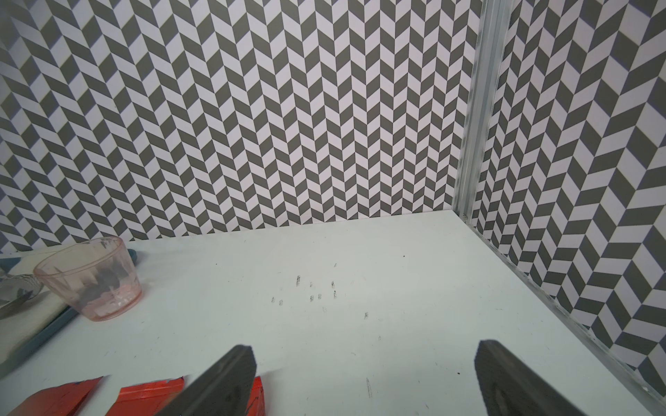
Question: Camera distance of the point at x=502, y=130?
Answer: 41.6 centimetres.

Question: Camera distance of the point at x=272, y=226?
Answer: 50.5 centimetres.

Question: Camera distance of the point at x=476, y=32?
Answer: 40.0 centimetres.

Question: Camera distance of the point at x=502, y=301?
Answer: 29.4 centimetres.

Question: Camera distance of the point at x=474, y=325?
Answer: 26.7 centimetres.

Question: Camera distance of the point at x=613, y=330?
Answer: 27.1 centimetres.

